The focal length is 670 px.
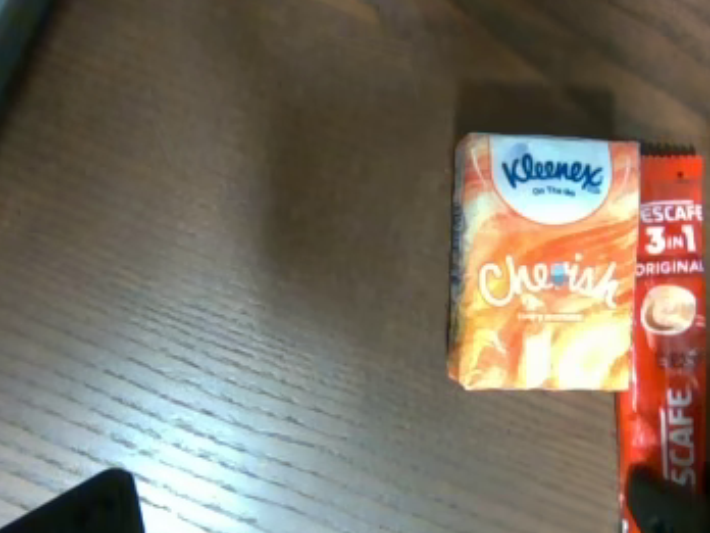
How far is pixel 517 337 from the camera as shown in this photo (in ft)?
0.612

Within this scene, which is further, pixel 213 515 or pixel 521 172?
pixel 213 515

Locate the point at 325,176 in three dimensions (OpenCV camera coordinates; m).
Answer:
(-0.009, -0.028, 0.212)

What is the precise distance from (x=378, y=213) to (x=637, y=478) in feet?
0.391

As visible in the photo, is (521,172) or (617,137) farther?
(617,137)

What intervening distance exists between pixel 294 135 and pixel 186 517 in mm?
125

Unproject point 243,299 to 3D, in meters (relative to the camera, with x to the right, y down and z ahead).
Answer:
(-0.034, 0.010, 0.212)

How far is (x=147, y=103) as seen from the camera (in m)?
0.209

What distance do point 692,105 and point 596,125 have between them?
36 millimetres

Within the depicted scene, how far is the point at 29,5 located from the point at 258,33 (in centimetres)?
6.2

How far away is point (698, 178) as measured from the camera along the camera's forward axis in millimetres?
206

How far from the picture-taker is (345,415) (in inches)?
8.43

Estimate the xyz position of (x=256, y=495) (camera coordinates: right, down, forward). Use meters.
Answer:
(-0.031, 0.073, 0.213)

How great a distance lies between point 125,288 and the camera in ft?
0.688

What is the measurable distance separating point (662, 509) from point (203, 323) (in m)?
0.152

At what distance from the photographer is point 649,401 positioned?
20.5 centimetres

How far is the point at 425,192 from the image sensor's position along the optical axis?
214 mm

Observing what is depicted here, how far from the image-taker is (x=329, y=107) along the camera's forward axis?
0.211 meters

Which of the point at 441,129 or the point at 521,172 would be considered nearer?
the point at 521,172

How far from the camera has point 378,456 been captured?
0.215 m

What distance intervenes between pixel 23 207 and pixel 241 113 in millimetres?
71
